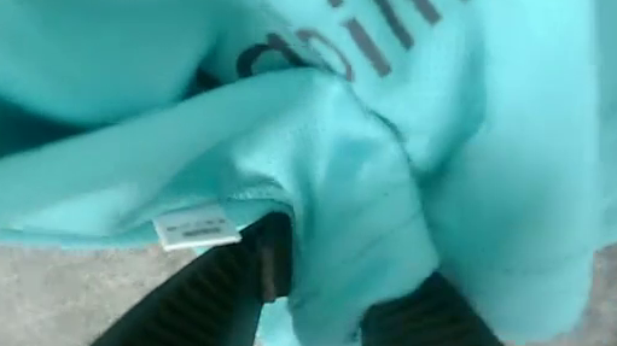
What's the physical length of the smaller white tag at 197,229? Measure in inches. 0.6 inches
